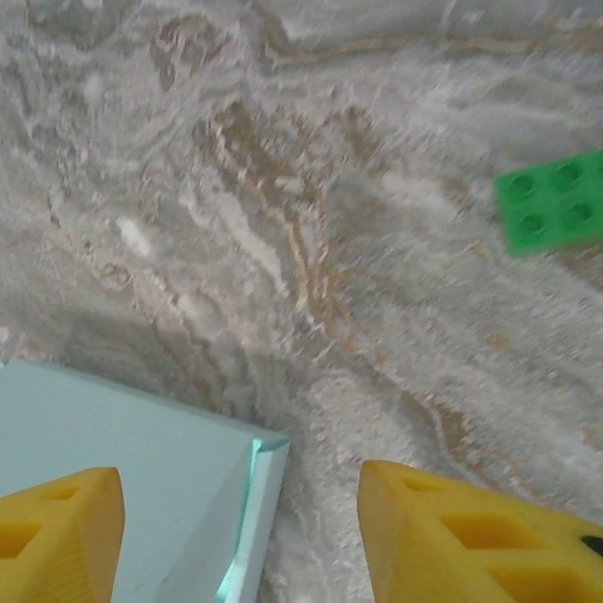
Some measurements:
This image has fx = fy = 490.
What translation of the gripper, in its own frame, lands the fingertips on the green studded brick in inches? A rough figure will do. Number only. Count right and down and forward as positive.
5, -1, 4
